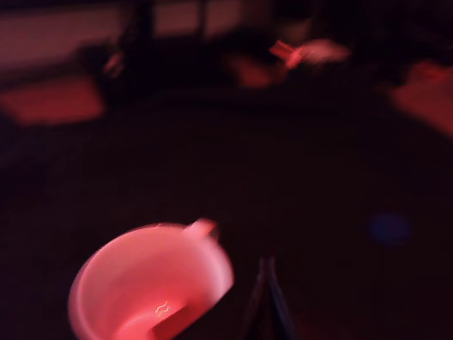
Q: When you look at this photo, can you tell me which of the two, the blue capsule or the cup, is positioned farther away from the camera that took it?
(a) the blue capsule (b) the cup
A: a
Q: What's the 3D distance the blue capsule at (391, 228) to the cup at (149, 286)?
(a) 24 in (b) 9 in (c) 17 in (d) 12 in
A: b
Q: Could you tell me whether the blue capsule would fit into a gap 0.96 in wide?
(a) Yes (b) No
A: b
